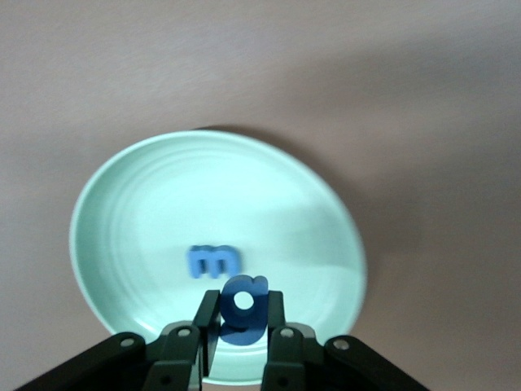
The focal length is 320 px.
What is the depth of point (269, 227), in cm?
21.7
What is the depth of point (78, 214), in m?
0.207
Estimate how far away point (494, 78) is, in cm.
17.4
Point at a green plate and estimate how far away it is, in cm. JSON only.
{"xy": [180, 191], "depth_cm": 21.5}
